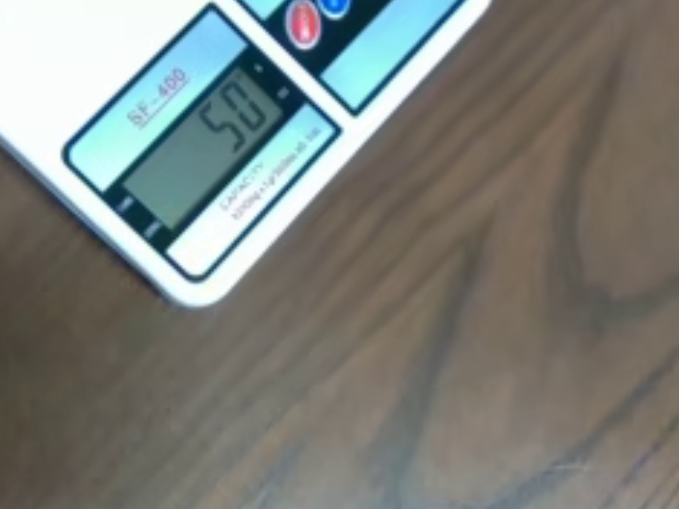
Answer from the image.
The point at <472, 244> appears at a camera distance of 31cm.
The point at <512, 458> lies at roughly 29cm from the camera.
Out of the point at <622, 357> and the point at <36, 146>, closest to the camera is the point at <36, 146>.
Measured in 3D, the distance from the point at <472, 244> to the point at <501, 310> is 2cm.
